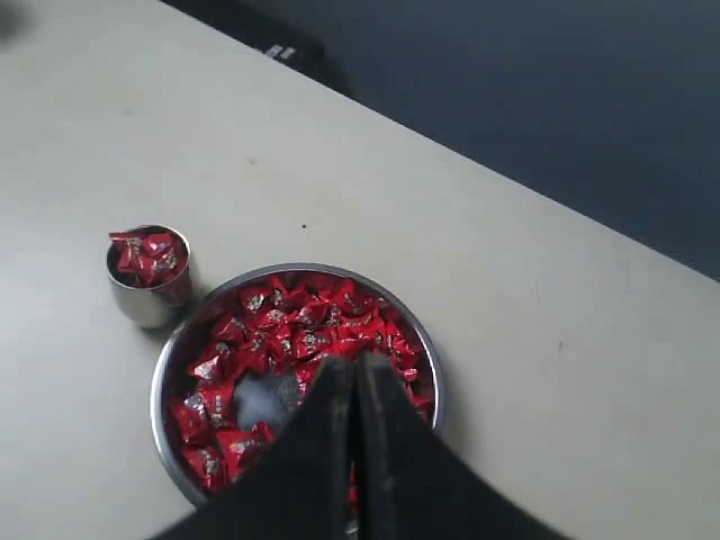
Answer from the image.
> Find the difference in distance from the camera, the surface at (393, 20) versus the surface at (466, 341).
40.8 cm
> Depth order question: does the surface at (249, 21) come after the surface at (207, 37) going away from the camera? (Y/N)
Y
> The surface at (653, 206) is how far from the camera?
88.2 cm
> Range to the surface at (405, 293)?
55.9 cm
